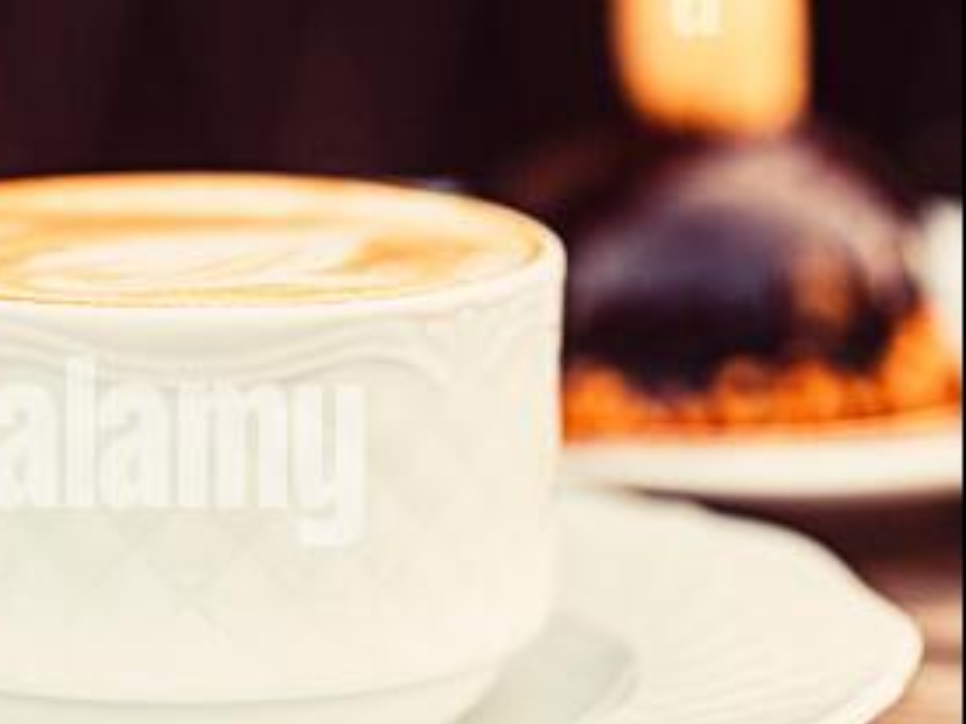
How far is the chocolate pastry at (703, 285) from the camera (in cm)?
65.7
